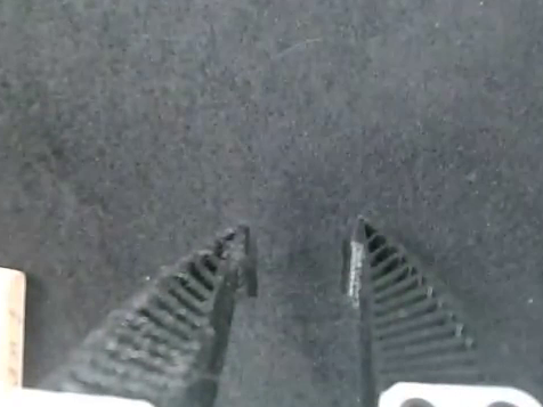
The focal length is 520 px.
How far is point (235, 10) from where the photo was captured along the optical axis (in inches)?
5.15

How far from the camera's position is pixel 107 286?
145 mm

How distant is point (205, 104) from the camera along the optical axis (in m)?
0.135

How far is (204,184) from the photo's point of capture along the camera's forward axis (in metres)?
0.139

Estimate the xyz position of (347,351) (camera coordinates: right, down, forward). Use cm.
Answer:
(2.1, 4.0, 14.3)

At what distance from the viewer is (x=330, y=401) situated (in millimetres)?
146

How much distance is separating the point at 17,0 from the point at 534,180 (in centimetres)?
14.2

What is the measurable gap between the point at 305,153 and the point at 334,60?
0.025m

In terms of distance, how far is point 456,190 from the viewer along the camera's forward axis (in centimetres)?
13.4

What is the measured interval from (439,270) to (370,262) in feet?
0.120

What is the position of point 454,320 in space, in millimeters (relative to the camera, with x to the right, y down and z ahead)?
(33, 21, 95)

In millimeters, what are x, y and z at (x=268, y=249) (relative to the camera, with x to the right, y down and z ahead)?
(-1, 12, 140)

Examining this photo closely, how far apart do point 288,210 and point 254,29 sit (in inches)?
1.89

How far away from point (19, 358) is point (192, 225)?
6.1cm

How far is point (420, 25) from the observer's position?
0.128 m

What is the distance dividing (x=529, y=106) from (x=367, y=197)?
0.154 feet

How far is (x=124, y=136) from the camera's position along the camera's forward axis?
13.8 cm

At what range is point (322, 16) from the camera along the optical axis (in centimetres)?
12.9
